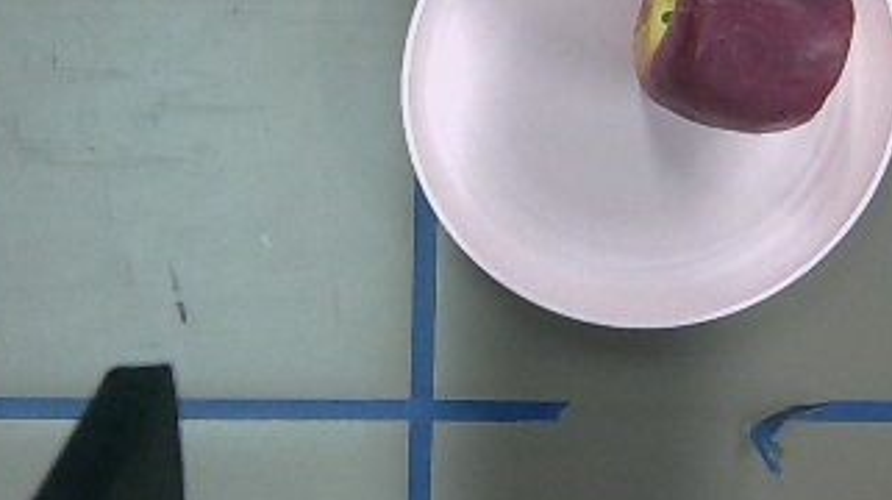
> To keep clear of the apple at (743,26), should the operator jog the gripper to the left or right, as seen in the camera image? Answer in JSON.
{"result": "left"}
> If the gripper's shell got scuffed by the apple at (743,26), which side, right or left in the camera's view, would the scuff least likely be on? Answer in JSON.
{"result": "left"}
